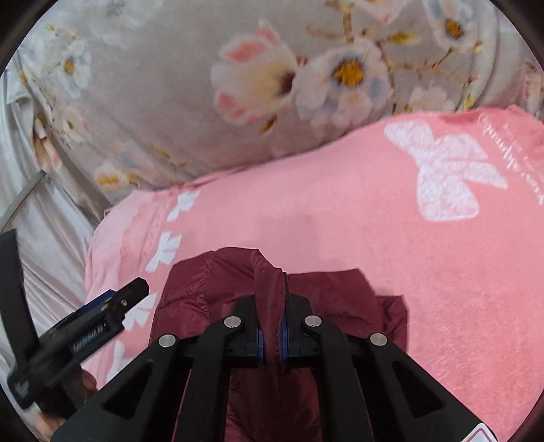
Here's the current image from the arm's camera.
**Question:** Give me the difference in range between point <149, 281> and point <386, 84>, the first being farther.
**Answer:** Behind point <386, 84>, at a greater camera distance, sits point <149, 281>, by 87 mm.

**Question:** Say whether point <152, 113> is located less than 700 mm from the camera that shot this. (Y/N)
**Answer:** Y

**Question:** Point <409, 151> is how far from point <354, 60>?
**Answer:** The straight-line distance between point <354, 60> and point <409, 151> is 205 mm.

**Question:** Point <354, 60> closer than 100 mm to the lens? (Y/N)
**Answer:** N

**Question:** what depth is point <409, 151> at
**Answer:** Point <409, 151> has a depth from the camera of 324 mm.

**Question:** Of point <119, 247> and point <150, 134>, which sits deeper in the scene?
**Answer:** Of the pair point <119, 247> and point <150, 134>, the one farther out is point <119, 247>.

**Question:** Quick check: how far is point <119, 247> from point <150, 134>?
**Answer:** Straight-line distance, point <119, 247> to point <150, 134>: 320 mm.

